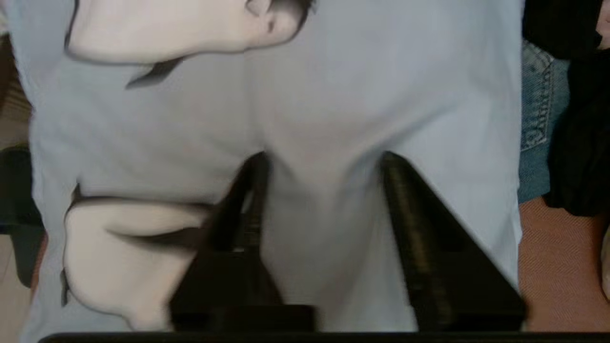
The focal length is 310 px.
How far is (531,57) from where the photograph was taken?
0.27 metres

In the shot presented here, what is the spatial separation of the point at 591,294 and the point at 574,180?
160 mm

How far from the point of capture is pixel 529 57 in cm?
27.3

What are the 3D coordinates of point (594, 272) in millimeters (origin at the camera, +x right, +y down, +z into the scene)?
(335, 117, 351)

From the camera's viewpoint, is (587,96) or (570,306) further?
(570,306)

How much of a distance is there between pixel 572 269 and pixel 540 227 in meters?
0.07

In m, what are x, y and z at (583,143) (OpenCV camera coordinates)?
(0.260, -0.026, 0.284)

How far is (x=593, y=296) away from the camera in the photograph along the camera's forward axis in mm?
356

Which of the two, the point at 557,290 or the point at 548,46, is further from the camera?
the point at 557,290

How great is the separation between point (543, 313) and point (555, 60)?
0.28 metres

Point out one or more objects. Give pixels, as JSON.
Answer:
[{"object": "penguin pillow", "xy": [381, 85]}]

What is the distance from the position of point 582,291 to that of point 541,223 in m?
0.11

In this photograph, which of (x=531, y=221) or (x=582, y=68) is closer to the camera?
(x=582, y=68)

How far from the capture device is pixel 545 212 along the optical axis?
33.2 centimetres

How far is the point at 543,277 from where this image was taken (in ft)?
1.13

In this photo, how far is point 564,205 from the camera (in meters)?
0.32

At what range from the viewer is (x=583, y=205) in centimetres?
31.8

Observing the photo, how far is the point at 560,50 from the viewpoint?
27.0 centimetres
